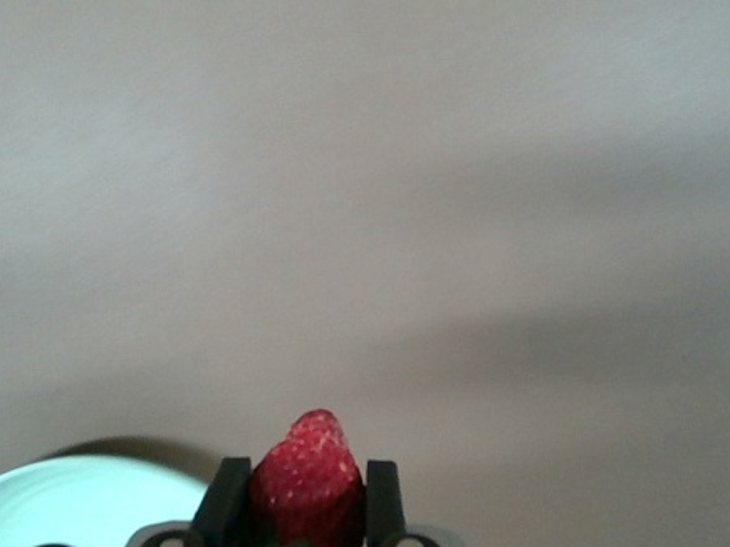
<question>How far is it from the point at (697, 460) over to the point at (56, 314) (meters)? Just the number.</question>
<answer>0.316</answer>
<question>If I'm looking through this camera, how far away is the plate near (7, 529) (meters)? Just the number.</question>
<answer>0.316</answer>
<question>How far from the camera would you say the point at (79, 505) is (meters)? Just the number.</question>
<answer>0.313</answer>
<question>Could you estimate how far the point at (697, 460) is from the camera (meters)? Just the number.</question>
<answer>0.317</answer>
